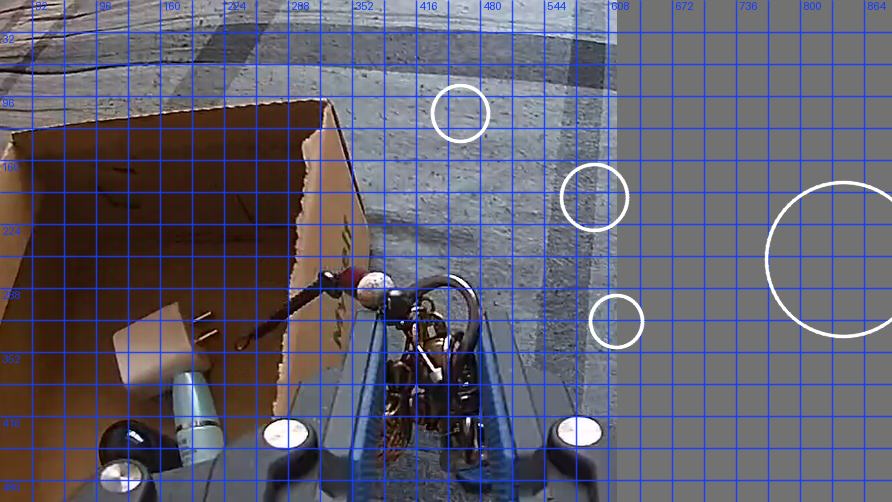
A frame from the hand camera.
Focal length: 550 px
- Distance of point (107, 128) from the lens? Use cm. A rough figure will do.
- 29 centimeters
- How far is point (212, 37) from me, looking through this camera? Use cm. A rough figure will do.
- 48 centimeters
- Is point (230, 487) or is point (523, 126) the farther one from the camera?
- Point (523, 126)
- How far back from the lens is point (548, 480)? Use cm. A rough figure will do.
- 7 centimeters
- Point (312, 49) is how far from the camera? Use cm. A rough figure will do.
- 44 centimeters
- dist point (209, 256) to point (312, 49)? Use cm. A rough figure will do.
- 20 centimeters
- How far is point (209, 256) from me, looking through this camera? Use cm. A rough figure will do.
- 36 centimeters
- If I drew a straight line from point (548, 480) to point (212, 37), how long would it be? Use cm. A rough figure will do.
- 49 centimeters
